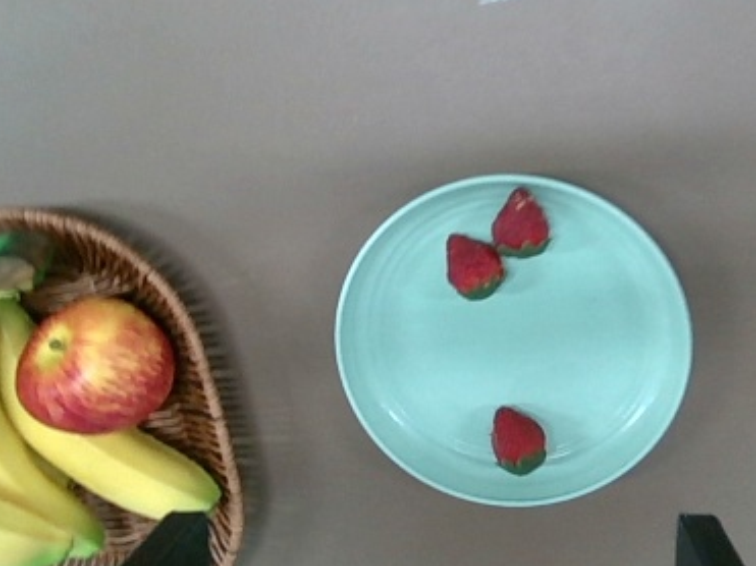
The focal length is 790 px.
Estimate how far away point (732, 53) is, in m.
0.413
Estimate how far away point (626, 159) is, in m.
0.432
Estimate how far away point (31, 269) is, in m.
0.401
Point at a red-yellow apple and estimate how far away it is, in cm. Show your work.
Pixel: (96, 365)
Endpoints: (95, 298), (95, 432)
Size in pixels = 432 - 298 = 134 px
Physical size ≈ 7.2 cm
Distance from the camera = focal length * physical size / size in pixels = 790 * 7.2 / 134 = 42.4 cm
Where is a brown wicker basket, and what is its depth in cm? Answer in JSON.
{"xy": [96, 263], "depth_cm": 45.4}
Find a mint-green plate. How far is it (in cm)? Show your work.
Pixel: (581, 341)
Endpoints: (337, 341), (689, 341)
Size in pixels = 689 - 337 = 352 px
Physical size ≈ 19.6 cm
Distance from the camera = focal length * physical size / size in pixels = 790 * 19.6 / 352 = 44.0 cm
